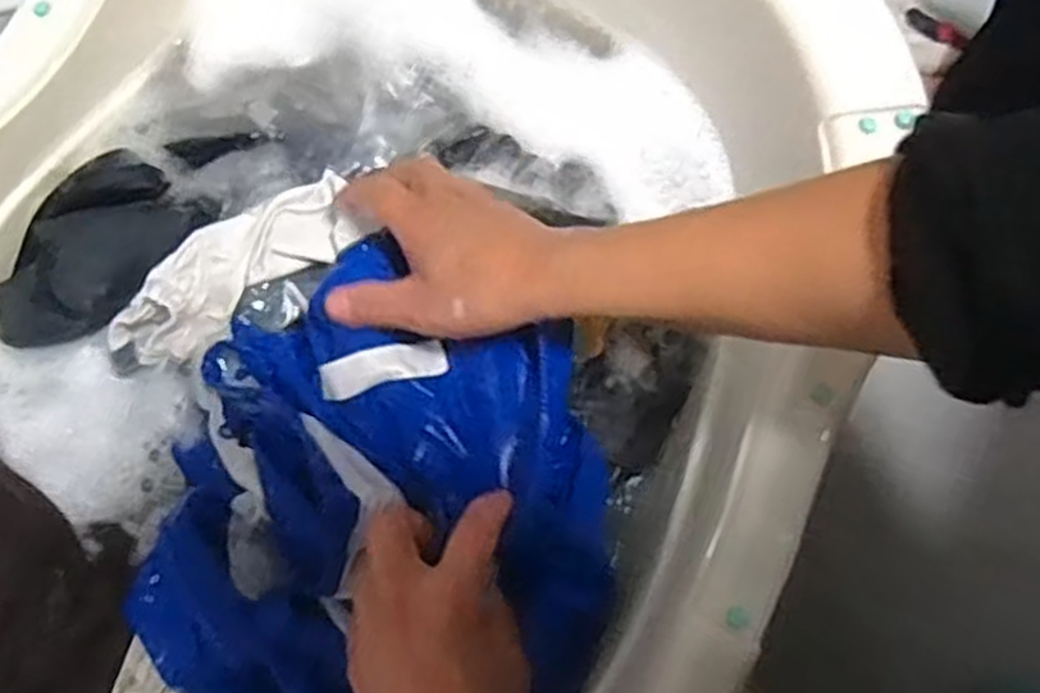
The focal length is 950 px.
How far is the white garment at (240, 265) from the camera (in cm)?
59.2
